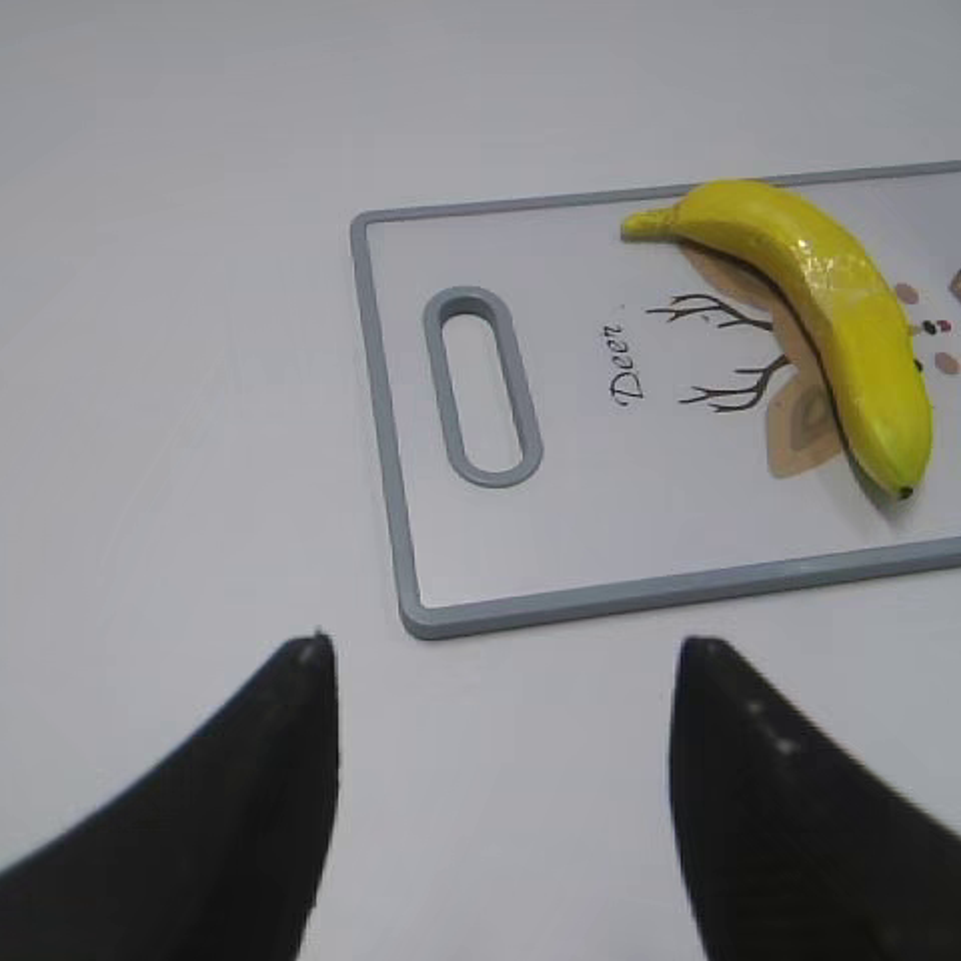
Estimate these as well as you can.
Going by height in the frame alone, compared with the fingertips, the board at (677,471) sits higher.
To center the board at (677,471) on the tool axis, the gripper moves 3.0 inches right and 3.1 inches down.
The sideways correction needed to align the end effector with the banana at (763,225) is 4.8 inches right.
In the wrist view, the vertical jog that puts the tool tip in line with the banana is 0.5 inches up.
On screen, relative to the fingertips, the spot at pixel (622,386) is higher.
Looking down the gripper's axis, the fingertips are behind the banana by 14.0 inches.
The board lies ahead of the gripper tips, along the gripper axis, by 10.9 inches.
